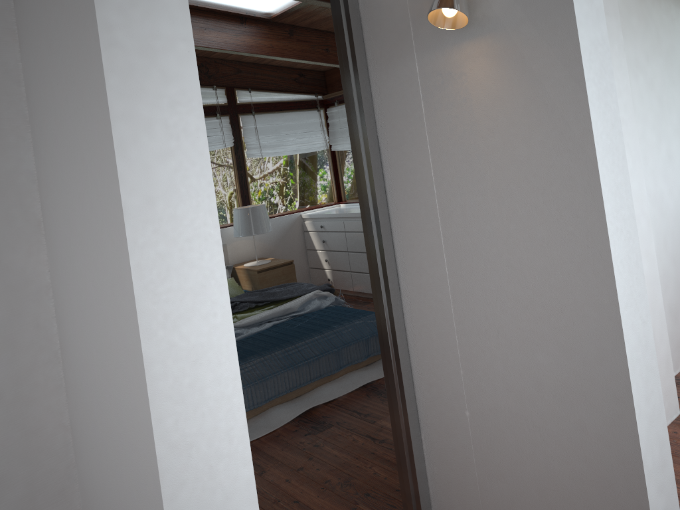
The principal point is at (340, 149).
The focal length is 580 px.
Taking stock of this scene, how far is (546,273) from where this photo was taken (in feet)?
5.20

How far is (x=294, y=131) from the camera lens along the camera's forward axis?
6862 mm

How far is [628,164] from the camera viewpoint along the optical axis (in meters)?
2.72

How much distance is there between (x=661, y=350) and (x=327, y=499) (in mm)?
1683

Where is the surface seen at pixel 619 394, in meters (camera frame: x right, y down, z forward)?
(0.70, 0.61, 1.46)

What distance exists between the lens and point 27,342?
1266 mm

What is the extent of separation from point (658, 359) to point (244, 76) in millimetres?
4996

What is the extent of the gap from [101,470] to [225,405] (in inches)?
15.1

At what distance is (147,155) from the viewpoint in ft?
3.01

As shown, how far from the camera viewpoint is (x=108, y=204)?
94cm

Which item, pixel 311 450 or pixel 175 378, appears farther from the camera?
pixel 311 450

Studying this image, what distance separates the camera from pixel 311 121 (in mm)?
7030

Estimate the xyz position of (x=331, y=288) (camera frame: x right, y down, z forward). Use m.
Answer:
(-0.07, 1.15, 4.79)

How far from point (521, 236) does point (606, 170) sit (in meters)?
0.30

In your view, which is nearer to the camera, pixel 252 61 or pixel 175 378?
pixel 175 378

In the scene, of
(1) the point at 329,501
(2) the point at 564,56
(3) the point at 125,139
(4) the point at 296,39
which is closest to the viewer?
(3) the point at 125,139

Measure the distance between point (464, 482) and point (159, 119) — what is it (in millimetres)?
1641

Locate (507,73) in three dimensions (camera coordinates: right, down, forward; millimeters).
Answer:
(467, -213, 1615)

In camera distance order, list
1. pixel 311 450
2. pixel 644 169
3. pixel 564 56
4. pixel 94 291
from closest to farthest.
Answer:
1. pixel 94 291
2. pixel 564 56
3. pixel 311 450
4. pixel 644 169

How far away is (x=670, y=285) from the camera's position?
129 inches

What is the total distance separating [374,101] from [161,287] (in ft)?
4.14

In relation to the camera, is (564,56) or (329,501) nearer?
(564,56)

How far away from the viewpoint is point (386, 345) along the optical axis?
80.2 inches
